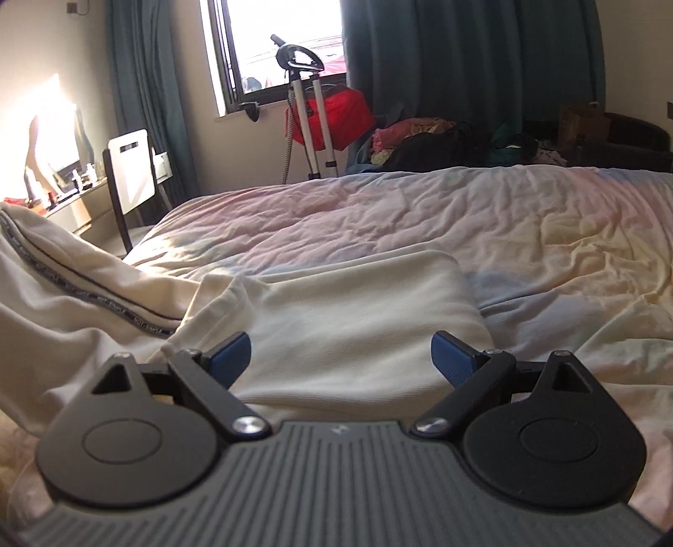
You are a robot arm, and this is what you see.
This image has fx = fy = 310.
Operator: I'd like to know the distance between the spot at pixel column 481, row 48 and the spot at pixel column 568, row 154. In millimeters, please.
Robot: approximately 697 mm
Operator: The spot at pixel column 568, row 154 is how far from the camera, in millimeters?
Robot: approximately 1154 mm
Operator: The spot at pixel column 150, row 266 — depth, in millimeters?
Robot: approximately 473 mm
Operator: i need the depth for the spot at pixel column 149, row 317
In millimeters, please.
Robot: approximately 309 mm
